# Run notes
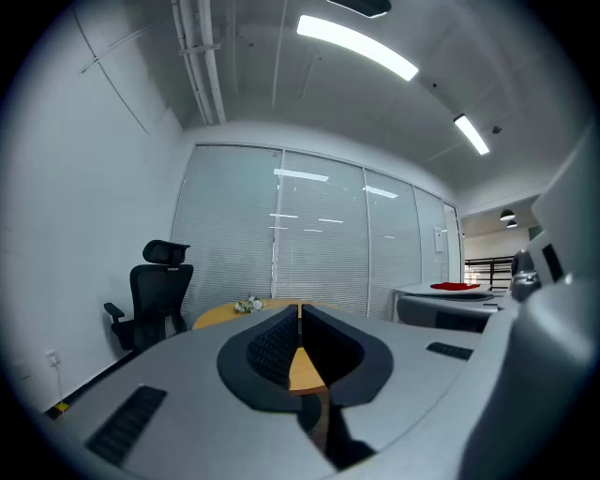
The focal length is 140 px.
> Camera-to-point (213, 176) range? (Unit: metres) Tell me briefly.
Close to 1.25 m.
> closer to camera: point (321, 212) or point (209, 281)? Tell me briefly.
Point (209, 281), it seems.
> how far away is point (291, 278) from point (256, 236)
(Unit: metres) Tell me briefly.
Best guess: 0.50 m.
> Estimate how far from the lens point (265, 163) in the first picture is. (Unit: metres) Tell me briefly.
1.39 m.
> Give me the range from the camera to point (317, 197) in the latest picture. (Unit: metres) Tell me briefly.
1.47 m, roughly.
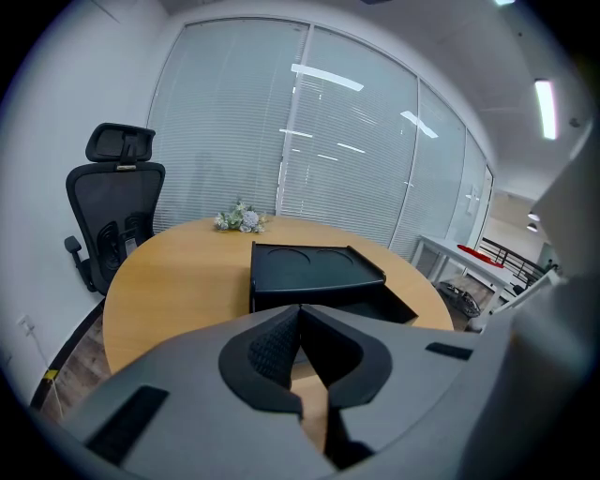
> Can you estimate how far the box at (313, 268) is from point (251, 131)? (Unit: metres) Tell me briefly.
Looks like 0.92 m.
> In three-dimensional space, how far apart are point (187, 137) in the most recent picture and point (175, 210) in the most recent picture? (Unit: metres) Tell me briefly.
0.49 m or so.
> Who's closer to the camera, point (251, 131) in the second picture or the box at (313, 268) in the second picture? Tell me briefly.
Going with the box at (313, 268) in the second picture.
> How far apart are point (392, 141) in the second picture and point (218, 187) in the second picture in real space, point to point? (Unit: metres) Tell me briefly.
I'd say 1.32 m.
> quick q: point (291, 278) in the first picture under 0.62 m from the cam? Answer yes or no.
no
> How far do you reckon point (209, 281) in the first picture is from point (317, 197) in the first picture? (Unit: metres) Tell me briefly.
Around 1.37 m, point to point.
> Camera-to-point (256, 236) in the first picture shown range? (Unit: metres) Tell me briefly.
Around 1.28 m.
